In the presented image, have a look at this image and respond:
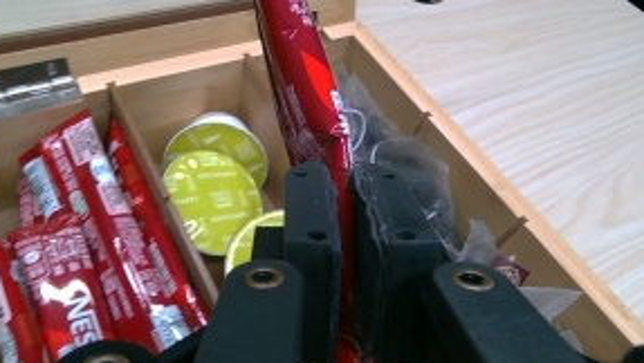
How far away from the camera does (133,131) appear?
20.8 cm

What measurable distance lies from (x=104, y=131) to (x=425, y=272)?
0.199 meters

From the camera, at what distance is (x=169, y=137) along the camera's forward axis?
0.262 meters

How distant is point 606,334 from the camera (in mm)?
200

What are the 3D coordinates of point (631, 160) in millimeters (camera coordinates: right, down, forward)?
(240, -17, 388)

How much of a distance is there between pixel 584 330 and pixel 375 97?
0.501 feet

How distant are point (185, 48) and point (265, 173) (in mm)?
76

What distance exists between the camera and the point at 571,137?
38.9 cm

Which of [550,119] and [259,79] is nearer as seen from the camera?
[259,79]

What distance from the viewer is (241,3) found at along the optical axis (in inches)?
9.96

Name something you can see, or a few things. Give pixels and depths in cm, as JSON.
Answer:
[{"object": "red sachet", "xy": [295, 68], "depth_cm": 11.8}]

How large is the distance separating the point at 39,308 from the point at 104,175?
60 millimetres

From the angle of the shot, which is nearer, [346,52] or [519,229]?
[519,229]

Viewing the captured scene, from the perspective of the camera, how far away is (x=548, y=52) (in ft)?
1.513

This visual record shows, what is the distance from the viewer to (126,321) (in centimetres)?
16.7

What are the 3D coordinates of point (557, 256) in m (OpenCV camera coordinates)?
(0.101, 0.032, 0.213)

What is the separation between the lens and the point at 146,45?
232 millimetres

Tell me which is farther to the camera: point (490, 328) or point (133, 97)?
point (133, 97)
